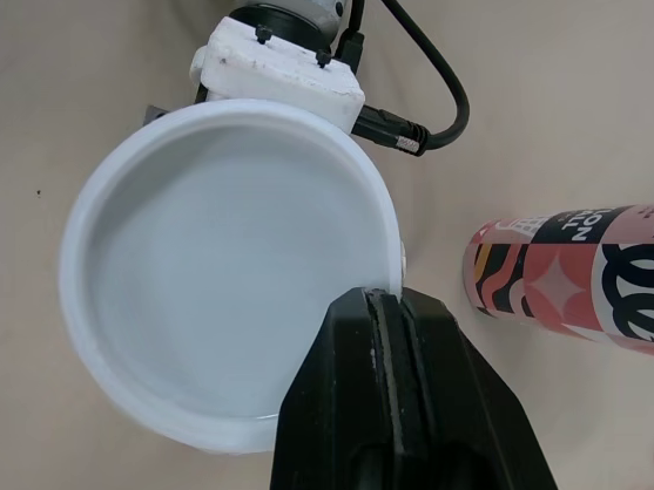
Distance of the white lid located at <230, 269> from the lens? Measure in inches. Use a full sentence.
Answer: Relative to the camera, the white lid located at <230, 269> sits at a depth of 4.0 in.
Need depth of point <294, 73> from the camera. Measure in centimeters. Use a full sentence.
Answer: The estimated depth of point <294, 73> from the camera is 13.2 cm.
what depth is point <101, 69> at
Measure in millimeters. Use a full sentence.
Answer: Point <101, 69> is at a depth of 220 mm.
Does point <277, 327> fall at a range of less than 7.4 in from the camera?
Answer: yes
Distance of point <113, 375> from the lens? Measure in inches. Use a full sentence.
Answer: Point <113, 375> is at a depth of 3.3 in.
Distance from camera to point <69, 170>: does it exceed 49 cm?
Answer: no
